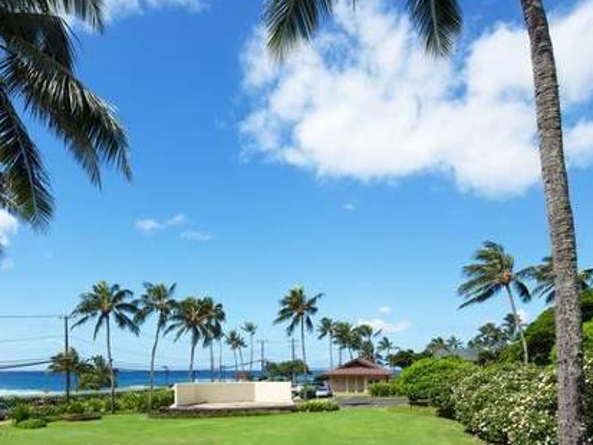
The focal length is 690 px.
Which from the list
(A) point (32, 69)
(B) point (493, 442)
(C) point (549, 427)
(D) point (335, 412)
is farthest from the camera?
(D) point (335, 412)

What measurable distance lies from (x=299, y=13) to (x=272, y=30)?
53cm

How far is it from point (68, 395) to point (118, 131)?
51.1 meters

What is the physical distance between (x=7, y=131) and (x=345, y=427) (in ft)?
67.0

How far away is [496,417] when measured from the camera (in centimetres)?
1814

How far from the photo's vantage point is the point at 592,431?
45.0 feet

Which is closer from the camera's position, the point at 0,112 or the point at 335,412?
the point at 0,112

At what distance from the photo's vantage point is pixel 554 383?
1491cm

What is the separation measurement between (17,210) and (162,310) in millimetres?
46085

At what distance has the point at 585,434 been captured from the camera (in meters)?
7.79

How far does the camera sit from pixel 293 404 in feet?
145

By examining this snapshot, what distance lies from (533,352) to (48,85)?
42.2m

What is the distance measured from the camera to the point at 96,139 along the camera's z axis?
38.6ft

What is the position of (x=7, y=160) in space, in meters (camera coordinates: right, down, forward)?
(-5.61, -1.22, 12.92)

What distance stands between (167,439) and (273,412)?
1602cm

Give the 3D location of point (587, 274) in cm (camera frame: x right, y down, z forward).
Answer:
(2503, 455, 6292)

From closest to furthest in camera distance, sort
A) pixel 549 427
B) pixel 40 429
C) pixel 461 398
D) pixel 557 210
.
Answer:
pixel 557 210 < pixel 549 427 < pixel 461 398 < pixel 40 429

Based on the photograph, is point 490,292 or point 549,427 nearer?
point 549,427

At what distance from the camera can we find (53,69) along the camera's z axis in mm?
10485

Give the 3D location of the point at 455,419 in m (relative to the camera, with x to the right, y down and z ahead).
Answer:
(7.11, 8.91, 32.06)

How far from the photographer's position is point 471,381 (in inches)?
1116

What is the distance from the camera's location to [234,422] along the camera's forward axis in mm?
33702

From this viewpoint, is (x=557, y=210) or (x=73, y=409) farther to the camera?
(x=73, y=409)
